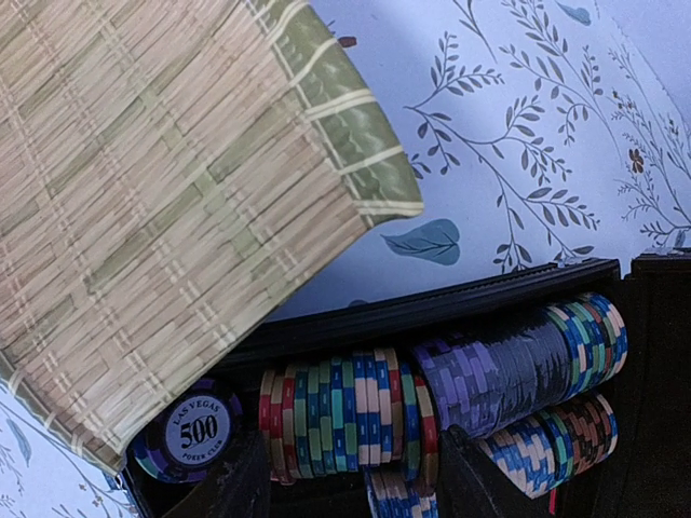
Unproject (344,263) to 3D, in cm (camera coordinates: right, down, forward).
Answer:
(-0.1, 0.3, 13.6)

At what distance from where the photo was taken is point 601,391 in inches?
4.88

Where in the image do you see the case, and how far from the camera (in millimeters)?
(432, 302), 115 millimeters

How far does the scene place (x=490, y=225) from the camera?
0.14 metres

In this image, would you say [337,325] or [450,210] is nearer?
[337,325]

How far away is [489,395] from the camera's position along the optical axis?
103 millimetres

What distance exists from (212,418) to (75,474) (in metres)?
0.10

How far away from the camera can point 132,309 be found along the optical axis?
3.64 inches

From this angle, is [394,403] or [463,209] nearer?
[394,403]

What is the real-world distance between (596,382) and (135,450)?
0.537 ft

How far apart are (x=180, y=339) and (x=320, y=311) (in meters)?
0.06

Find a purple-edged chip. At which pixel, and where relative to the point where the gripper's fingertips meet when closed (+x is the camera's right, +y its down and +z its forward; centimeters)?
[198,434], offset (-5.1, 0.6, 1.2)

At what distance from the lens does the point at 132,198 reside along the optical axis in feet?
0.32

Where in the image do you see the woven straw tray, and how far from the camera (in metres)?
(162, 194), 0.097 metres

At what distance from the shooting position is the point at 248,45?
92 mm

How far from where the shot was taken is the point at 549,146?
14.8 cm

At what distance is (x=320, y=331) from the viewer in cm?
10.8

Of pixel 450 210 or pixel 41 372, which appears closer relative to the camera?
pixel 41 372

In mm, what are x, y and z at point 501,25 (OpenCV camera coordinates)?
(74, -111, 142)

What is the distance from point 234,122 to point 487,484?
0.11 m
